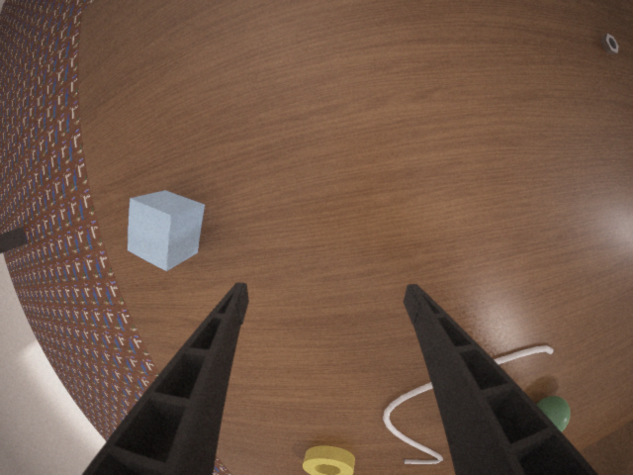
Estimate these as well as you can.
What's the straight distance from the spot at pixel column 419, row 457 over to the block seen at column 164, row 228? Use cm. In the real scene, the spot at pixel column 419, row 457 and the block seen at column 164, row 228 are separated by 36.3 centimetres, point to point.
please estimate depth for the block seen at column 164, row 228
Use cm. Measured from the camera, the block seen at column 164, row 228 is 16.3 centimetres away.
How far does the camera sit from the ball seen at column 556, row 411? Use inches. The ball seen at column 556, row 411 is at a depth of 6.2 inches.
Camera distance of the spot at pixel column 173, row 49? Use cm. The spot at pixel column 173, row 49 sits 16.8 centimetres from the camera.
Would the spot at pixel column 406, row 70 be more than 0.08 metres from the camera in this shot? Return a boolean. true
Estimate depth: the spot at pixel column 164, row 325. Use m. From where the picture was taken, the spot at pixel column 164, row 325 is about 0.246 metres away.
